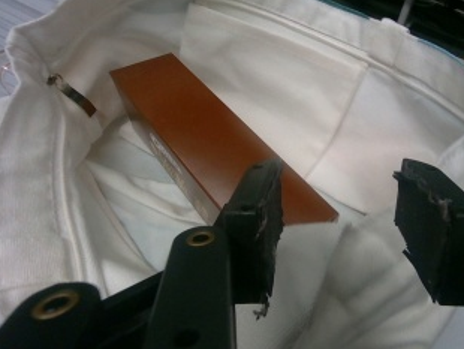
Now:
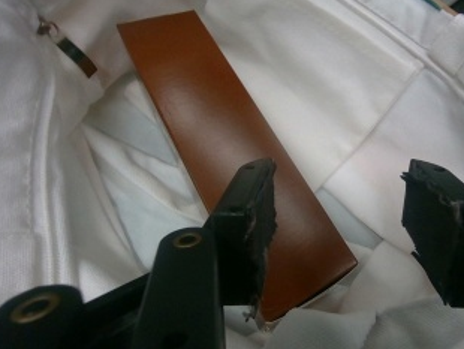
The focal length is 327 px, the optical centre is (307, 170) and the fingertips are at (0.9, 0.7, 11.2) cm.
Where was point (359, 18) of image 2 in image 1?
[308, 38]
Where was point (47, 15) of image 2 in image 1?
[53, 69]
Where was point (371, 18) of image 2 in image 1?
[317, 36]
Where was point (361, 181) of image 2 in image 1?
[337, 172]
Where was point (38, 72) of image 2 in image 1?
[51, 111]
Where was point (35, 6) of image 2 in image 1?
[44, 62]
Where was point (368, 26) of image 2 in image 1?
[316, 42]
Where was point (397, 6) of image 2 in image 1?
[336, 23]
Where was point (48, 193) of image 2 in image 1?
[69, 207]
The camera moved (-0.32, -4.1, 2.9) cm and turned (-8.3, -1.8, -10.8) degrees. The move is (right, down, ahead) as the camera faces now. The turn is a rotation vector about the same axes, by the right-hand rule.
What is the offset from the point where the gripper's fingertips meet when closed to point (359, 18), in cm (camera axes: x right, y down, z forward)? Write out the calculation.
Match in image 1: (308, 38)
Lens distortion: small
Corrected for the turn = (308, 38) rotated by (8.3, 1.8, 10.8) degrees = (350, -17)
Parallax in y = -17 - 18 = -35 px
Pixels from centre = -17 - 170 = -187 px
Depth = (focal length * move down - pixels from centre * move ahead) / parallax = (327 * (-4.1) - (-187) * 2.9) / (-35) = (-1340.7 - (-542.3)) / (-35) = -798.4 / (-35) = 22.8 cm
Right of the camera = (x - centre x) * depth / focal length = (359 - 307) * 22.8 / 327 = 3.6 cm
Down from the camera = (y - centre y) * depth / focal length = (18 - 170) * 22.8 / 327 = -10.6 cm
Offset = (right, down, depth) - fingertips = (3.6, -10.6, 22.8) - (0.9, 0.7, 11.2) = (2.7, -11.3, 11.6) cm
Between the fingers? no
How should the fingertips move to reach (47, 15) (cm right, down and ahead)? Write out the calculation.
Match in image 1: (53, 69)
Lens distortion: small
Corrected for the turn = (53, 69) rotated by (8.3, 1.8, 10.8) degrees = (81, -31)
Parallax in y = -31 - 15 = -46 px
Pixels from centre = -31 - 170 = -201 px
Depth = (focal length * move down - pixels from centre * move ahead) / parallax = (327 * (-4.1) - (-201) * 2.9) / (-46) = (-1340.7 - (-582.9)) / (-46) = -757.8 / (-46) = 16.5 cm
Right of the camera: about -13.3 cm
Down from the camera: about -7.9 cm
Offset = (right, down, depth) - fingertips = (-13.3, -7.9, 16.5) - (0.9, 0.7, 11.2) = (-14.2, -8.6, 5.3) cm
Between the fingers? no
